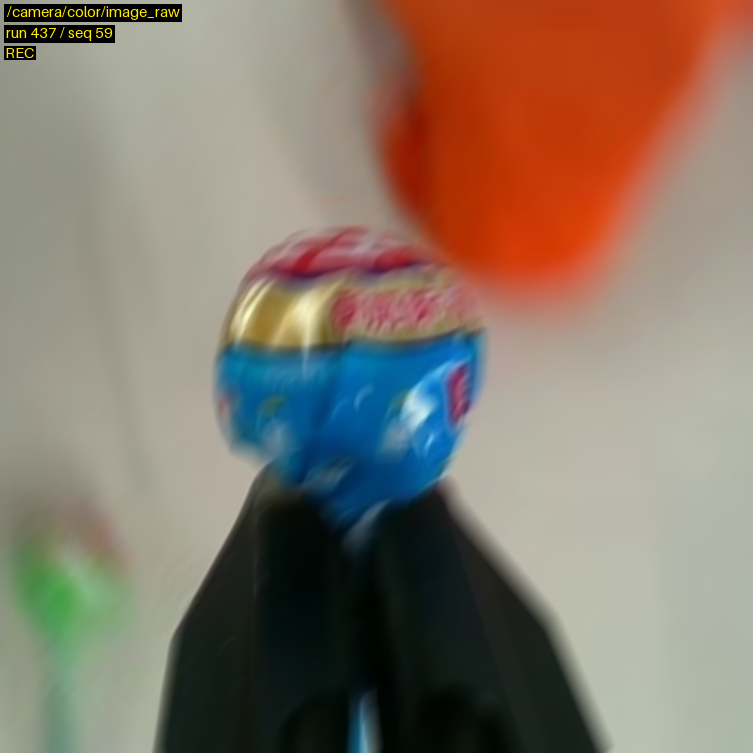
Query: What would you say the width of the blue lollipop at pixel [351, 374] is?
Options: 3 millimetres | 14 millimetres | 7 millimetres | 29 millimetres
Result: 29 millimetres
